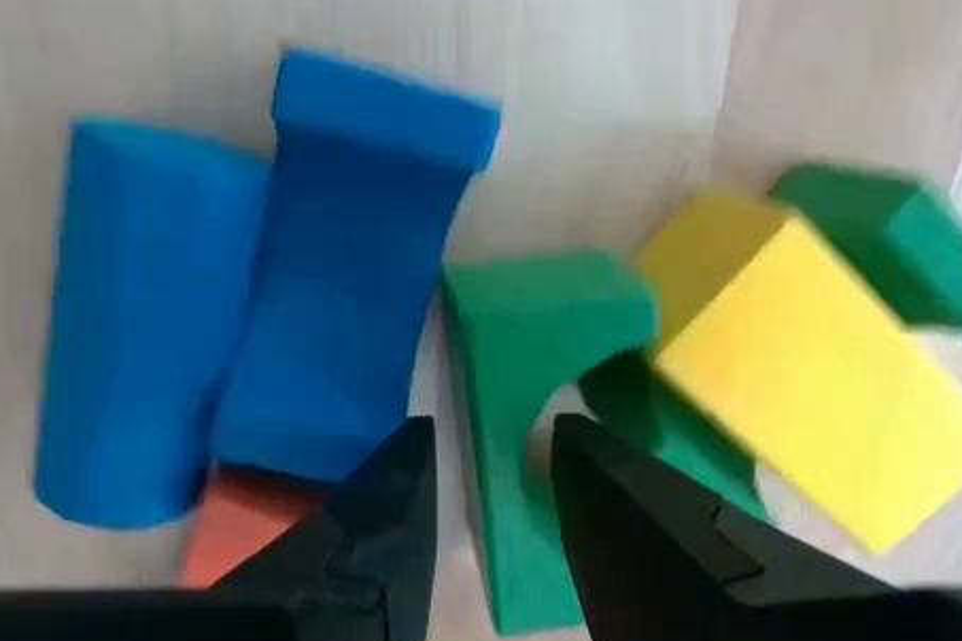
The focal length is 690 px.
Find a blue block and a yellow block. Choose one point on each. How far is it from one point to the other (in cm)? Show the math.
Blue block: pixel (162, 211), depth ≈ 9.5 cm
Yellow block: pixel (786, 351), depth ≈ 10.4 cm
Gap across the image ≈ 9.3 cm
Depth gap = 10.4 - 9.5 = 0.9 cm
Distance = sqrt(gap across the image^2 + depth gap^2) = sqrt(9.3^2 + 0.9^2) = 9.3 cm
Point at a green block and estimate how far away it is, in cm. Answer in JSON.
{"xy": [884, 215], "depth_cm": 9.9}
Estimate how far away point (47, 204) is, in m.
0.118
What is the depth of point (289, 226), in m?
0.100
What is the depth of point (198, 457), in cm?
11.0
